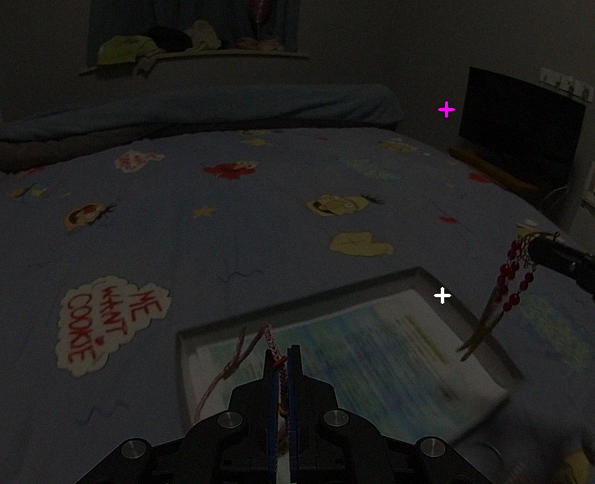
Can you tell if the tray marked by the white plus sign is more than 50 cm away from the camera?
No.

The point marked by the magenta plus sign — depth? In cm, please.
About 172.9 cm.

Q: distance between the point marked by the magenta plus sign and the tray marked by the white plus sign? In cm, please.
About 185.7 cm.

